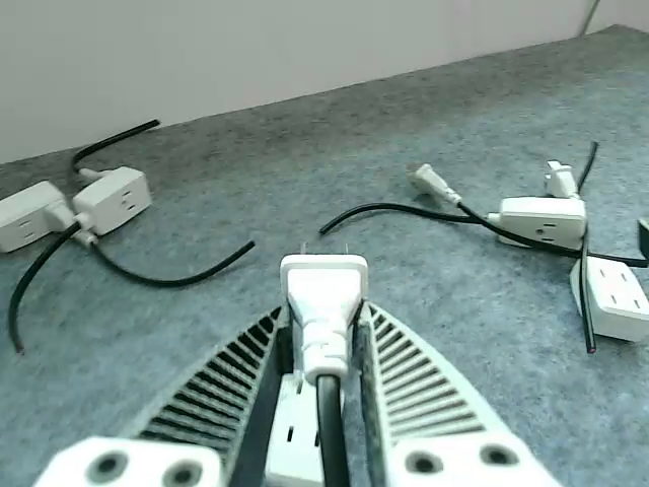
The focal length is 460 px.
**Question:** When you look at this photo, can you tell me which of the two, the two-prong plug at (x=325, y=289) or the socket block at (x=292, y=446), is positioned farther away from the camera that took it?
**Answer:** the socket block

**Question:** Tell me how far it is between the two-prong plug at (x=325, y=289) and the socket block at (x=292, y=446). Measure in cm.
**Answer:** approx. 10.4 cm

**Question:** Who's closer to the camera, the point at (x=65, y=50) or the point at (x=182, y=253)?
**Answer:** the point at (x=182, y=253)

